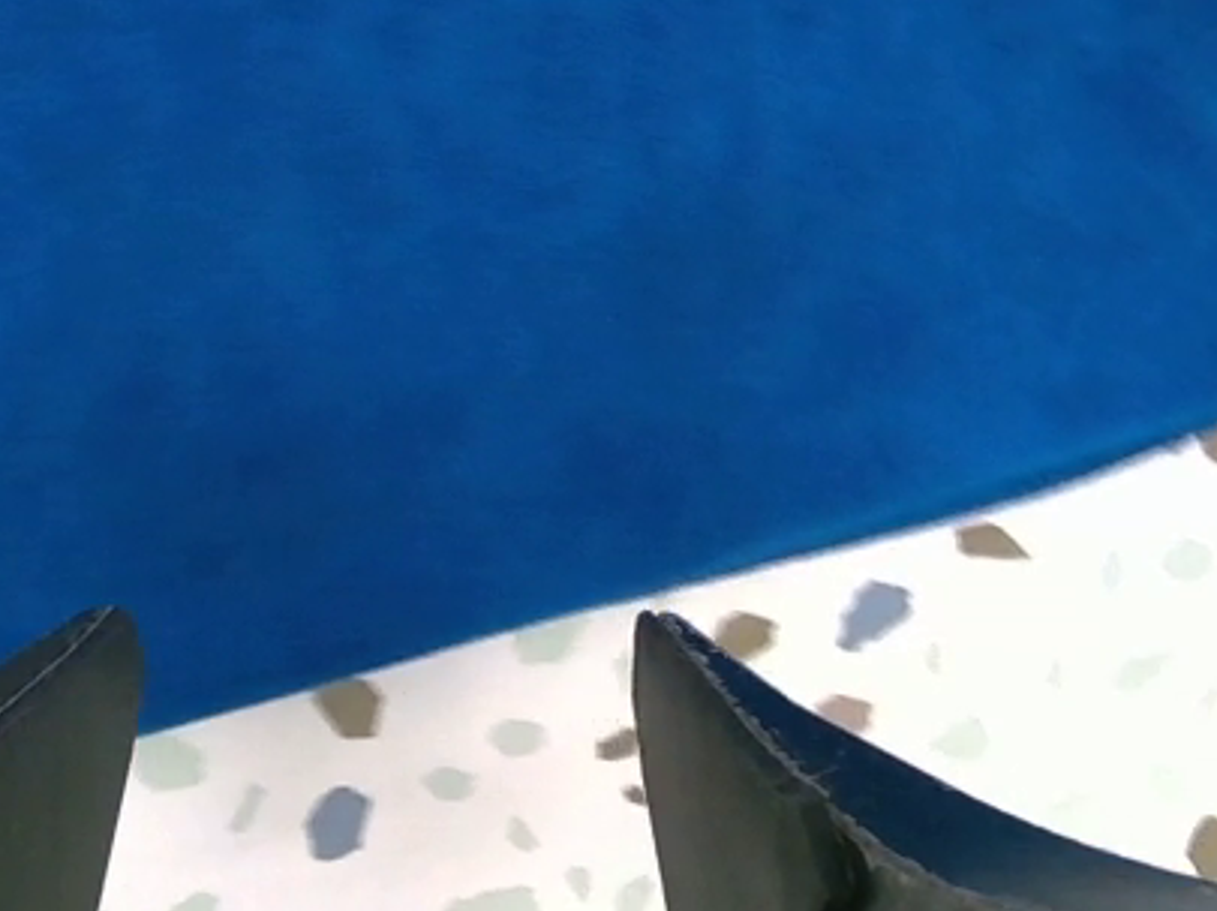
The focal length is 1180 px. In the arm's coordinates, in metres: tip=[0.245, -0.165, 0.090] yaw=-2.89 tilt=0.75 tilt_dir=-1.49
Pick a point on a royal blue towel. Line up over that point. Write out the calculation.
Royal blue towel: pixel (371, 220)
Where the gripper would land: (335, 529)
Offset right in the picture ≈ 0.006 m
Offset up in the picture ≈ 0.056 m
Picture right, in the arm's axes = (cos(yaw), sin(yaw)) = (cos(-2.89), sin(-2.89)) = (-0.969, -0.249)
Picture up, in the arm's axes = (-sin(yaw), cos(yaw)) = (0.249, -0.969)
Move = offset right × picture right + offset up × picture up = 0.006 × (-0.969, -0.249) + 0.056 × (0.249, -0.969) = (0.008, -0.056) m
Goal = tip + move = (0.245, -0.165) + (0.008, -0.056) = (0.253, -0.221) m
Distance to move = √(0.008² + (-0.056)²) = 0.057 m
Lined up already (within 0.02 m)? 0.057 ≥ 0.02, so no
